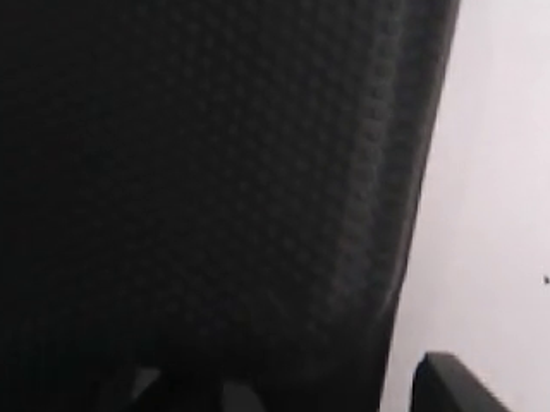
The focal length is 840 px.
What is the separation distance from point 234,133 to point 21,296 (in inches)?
1.23

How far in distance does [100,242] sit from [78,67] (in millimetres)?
20

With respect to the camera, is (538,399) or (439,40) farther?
(538,399)

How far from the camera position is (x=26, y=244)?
0.322 ft

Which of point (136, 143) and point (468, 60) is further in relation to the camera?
point (468, 60)

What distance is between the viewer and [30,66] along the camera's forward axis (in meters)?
0.095

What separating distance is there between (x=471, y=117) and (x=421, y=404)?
58 mm

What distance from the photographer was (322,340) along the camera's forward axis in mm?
99

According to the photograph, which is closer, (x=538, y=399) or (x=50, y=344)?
(x=50, y=344)

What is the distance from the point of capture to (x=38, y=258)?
0.098m

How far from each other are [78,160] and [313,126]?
2.7cm

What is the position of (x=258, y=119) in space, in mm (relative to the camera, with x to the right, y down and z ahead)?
(-2, -10, 94)

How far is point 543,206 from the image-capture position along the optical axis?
147 mm

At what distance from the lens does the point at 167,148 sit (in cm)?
9.5

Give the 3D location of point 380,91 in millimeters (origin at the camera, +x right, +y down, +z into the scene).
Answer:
(12, -13, 93)

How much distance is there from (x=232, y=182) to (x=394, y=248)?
0.80 inches

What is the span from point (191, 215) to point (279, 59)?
2.0cm

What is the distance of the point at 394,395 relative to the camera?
15.4 cm

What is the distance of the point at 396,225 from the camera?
0.098 m

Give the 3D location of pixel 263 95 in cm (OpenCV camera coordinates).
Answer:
(-0.1, -1.2, 9.4)

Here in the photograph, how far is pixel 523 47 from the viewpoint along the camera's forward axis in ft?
0.469
